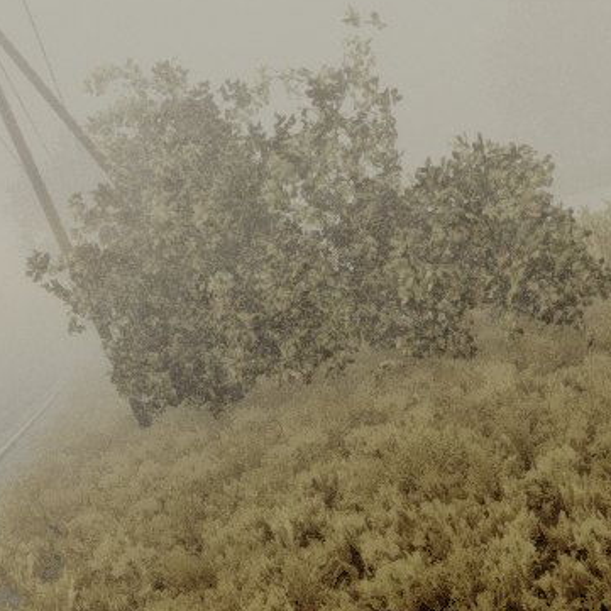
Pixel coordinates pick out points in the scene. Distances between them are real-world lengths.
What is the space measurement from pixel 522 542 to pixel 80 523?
735 cm

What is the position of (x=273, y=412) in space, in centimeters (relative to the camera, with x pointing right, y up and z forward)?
(-56, -207, 1044)

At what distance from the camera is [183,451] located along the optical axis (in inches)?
412

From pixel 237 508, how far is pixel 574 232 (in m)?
6.05

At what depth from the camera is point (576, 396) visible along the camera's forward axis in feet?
20.6

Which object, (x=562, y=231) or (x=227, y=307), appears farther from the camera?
(x=227, y=307)

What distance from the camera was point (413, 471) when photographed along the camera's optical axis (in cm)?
563

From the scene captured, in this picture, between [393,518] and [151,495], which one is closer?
[393,518]

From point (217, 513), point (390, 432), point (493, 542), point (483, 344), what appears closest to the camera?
point (493, 542)

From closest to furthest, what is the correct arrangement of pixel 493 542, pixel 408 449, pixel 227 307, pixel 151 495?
pixel 493 542 → pixel 408 449 → pixel 151 495 → pixel 227 307

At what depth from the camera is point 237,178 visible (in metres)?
10.6

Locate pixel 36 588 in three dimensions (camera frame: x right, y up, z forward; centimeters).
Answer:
(-337, -363, 714)

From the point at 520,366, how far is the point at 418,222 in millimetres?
3579

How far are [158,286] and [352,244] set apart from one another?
170 inches

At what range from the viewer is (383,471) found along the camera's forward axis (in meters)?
5.86

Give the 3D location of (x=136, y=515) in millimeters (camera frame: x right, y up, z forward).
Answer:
(-2431, -3113, 8138)

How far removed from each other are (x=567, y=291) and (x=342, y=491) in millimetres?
4613

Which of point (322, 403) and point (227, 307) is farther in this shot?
point (227, 307)

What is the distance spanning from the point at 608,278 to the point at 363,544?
546cm

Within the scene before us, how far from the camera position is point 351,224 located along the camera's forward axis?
9.10 m

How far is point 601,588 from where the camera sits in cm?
322

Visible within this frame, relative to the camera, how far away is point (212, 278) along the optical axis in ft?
31.0
